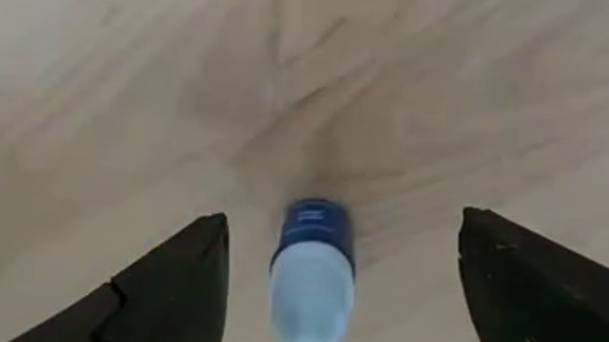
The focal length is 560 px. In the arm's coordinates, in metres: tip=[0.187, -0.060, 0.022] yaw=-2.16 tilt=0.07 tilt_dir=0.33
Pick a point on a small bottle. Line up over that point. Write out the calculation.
Small bottle: pixel (313, 278)
Where the gripper would land: (335, 161)
Offset right in the image ≈ -0.005 m
Offset up in the image ≈ -0.014 m
Image right, in the arm's axes = (cos(yaw), sin(yaw)) = (cos(-2.16), sin(-2.16)) = (-0.556, -0.831)
Image up, in the arm's axes = (-sin(yaw), cos(yaw)) = (0.831, -0.556)
Move = offset right × image right + offset up × image up = -0.005 × (-0.556, -0.831) + (-0.014) × (0.831, -0.556) = (-0.009, 0.012) m
Goal = tip + move = (0.187, -0.060) + (-0.009, 0.012) = (0.178, -0.048) m
Length of the move = √((-0.009)² + 0.012²) = 0.015 m
Lined up before moving (within 0.02 m)? 0.015 < 0.02, so yes
